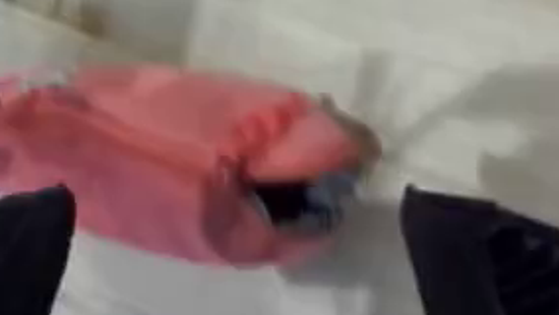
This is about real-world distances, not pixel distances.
How far are the spot at (91,95) and the spot at (124,282) from each other? 132 millimeters.
What's the distance to the spot at (124,282) from the camera position? 417 millimeters.
Find the real distance, not the image one, between the spot at (170,245) and the spot at (329,132). 97 millimeters.
Depth reading at the spot at (329,132)? 329 millimeters.
Less than 300 millimeters between the lens and the spot at (363,310)? Return a boolean. False
Quick sanity check: the spot at (170,245) more than 670 millimeters out from the camera? Return a boolean. False
